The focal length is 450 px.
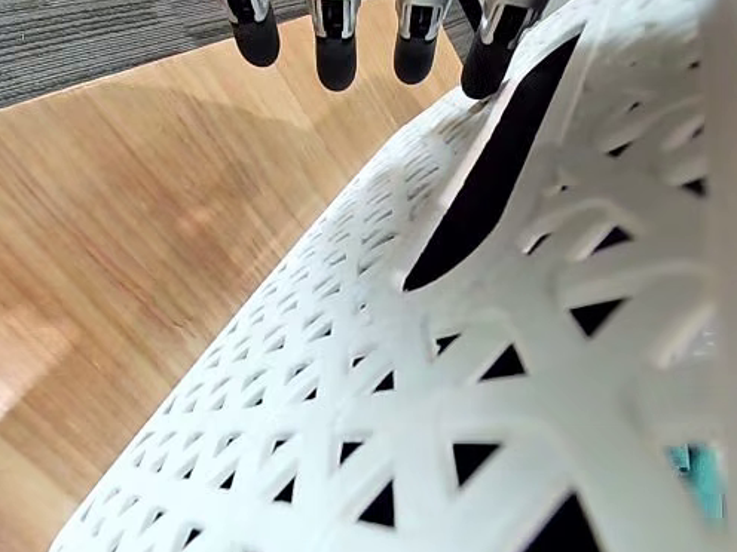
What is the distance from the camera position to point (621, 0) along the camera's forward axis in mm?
94

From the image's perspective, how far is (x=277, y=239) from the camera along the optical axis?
8.58 inches

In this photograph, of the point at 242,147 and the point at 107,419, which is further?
the point at 242,147

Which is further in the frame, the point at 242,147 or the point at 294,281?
the point at 242,147

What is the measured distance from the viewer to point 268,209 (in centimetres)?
21.7

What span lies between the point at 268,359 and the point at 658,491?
72 millimetres

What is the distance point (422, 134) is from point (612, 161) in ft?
0.37

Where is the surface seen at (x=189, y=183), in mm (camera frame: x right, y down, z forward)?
(-78, -40, 193)

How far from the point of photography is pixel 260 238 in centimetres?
21.3

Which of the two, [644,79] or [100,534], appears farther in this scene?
[100,534]

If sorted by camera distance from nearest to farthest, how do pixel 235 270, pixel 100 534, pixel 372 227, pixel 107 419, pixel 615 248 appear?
pixel 615 248, pixel 100 534, pixel 372 227, pixel 107 419, pixel 235 270

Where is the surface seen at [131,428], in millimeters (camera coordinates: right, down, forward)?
(-87, 56, 164)

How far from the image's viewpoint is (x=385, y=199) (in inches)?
5.22

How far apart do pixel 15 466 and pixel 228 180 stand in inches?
5.12

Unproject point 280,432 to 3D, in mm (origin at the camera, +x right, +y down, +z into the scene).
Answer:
(-13, 23, 67)

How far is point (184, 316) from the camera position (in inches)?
7.32

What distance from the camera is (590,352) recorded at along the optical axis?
0.127 feet

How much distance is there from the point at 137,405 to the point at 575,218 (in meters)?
0.17

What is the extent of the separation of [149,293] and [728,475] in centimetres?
18.6

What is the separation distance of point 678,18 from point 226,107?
18.2 cm

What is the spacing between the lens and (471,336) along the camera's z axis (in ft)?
0.17

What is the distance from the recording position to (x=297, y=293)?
0.373 ft

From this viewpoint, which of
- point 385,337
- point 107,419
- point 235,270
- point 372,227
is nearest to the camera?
point 385,337
